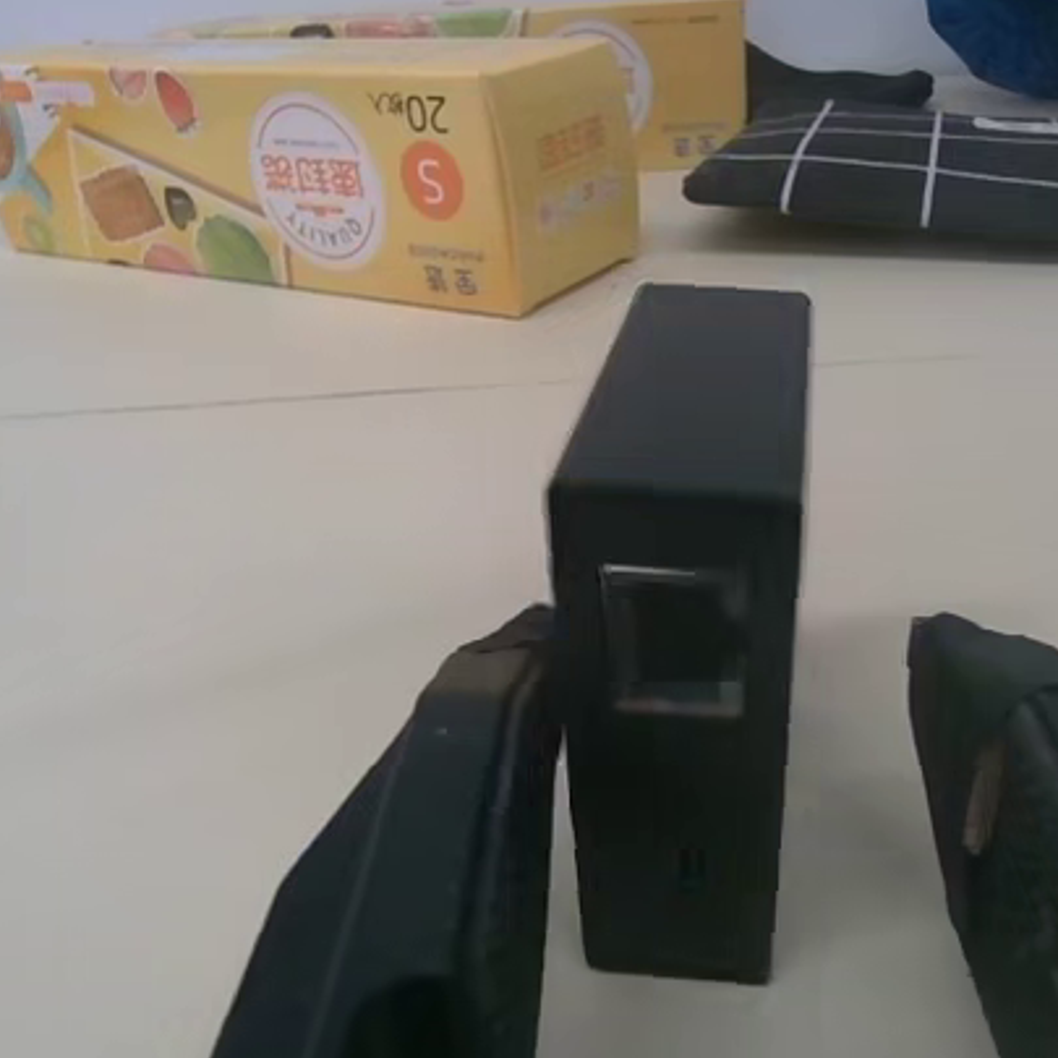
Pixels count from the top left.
Looking at the picture, what's the actual width of the small black box @ (680, 479)? In inches, please.

0.7 in

Looking at this picture, how long is the small black box @ (680, 479)? In inches, please.

2.9 in

What's the z-distance of the small black box @ (680, 479) from the camera? In inches, please.

3.0 in

